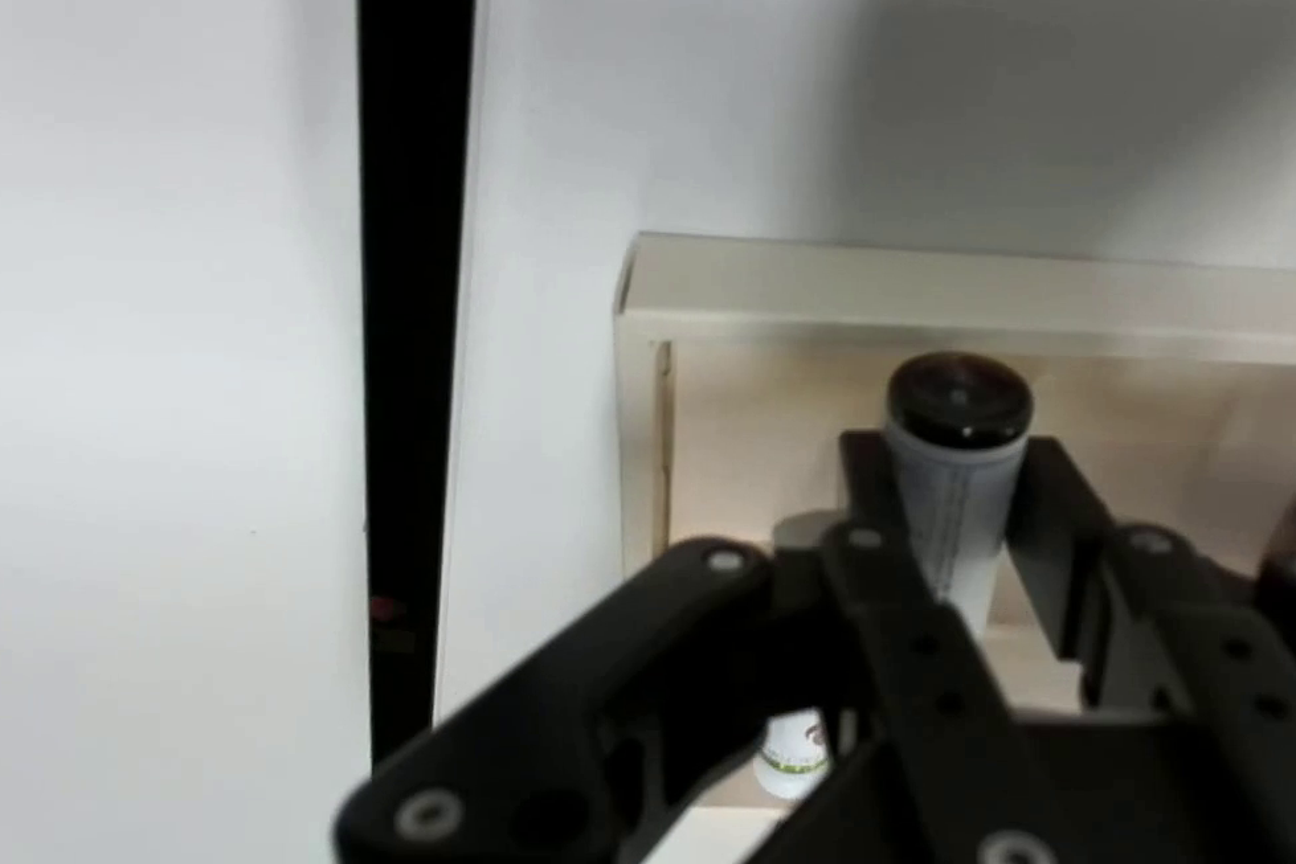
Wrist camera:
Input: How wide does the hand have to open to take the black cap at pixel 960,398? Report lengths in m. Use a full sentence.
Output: The width of the black cap at pixel 960,398 is 0.023 m.
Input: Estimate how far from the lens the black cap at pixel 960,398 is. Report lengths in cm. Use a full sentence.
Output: From the viewpoint of this photo, the black cap at pixel 960,398 is 15.7 cm away.
